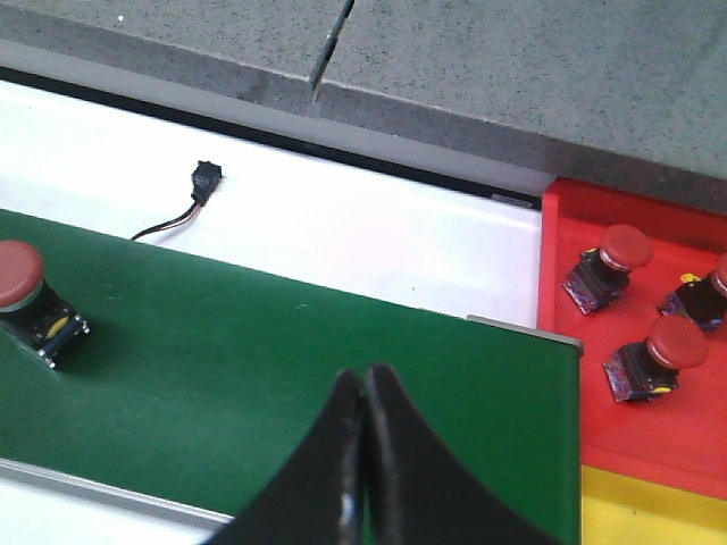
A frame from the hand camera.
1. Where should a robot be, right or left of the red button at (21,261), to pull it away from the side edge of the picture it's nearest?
Right.
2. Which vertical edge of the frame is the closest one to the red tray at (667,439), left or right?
Right.
